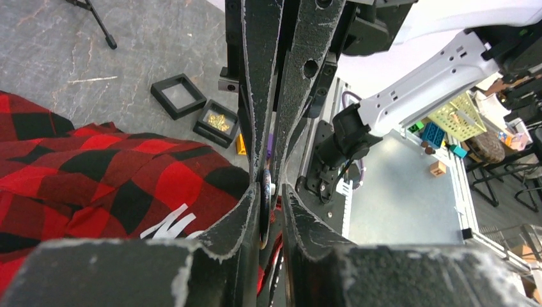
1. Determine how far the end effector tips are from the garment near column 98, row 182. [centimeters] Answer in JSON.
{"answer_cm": 21}
